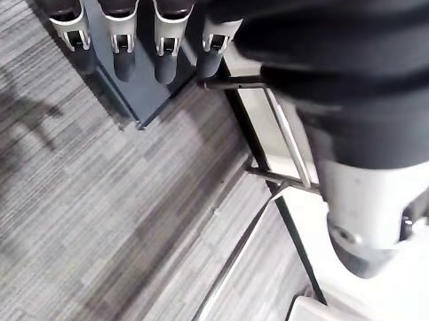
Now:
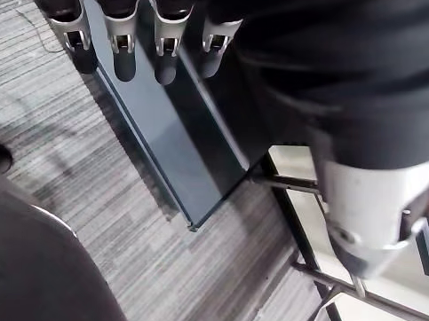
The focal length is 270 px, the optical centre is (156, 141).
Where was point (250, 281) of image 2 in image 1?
[207, 185]
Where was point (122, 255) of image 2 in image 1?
[73, 164]
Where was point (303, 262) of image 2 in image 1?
[256, 165]
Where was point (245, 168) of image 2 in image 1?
[194, 65]
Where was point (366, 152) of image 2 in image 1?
on the gripper
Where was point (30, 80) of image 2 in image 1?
out of view
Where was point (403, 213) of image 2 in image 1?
on the gripper
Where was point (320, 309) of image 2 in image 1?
[269, 201]
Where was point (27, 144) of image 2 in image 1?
out of view
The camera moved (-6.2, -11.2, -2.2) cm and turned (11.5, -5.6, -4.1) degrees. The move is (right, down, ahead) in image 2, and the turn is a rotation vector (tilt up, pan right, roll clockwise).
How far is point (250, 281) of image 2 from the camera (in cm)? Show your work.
Same point in image 1: (207, 185)
Lens distortion: small
Without the rotation = (207, 185) rotated by (-11.5, 5.6, 4.1) degrees = (233, 250)
Shift in y = 250 − 281 = -31 px
Pixels from centre = 250 − 141 = 109 px
Depth = (focal length × move down − pixels from centre × move ahead) ÷ shift = (270 × (-11.2) − 109 × (-2.2)) ÷ (-31) = (-3024 − (-239.8)) ÷ (-31) = -2784.2 ÷ (-31) = 89.8 cm
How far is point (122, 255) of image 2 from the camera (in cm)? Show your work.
Same point in image 1: (73, 164)
Lens distortion: small
Without the rotation = (73, 164) rotated by (-11.5, 5.6, 4.1) degrees = (95, 214)
Shift in y = 214 − 255 = -41 px
Pixels from centre = 214 − 141 = 73 px
Depth = (focal length × move down − pixels from centre × move ahead) ÷ shift = (270 × (-11.2) − 73 × (-2.2)) ÷ (-41) = (-3024 − (-160.6)) ÷ (-41) = -2863.4 ÷ (-41) = 69.8 cm
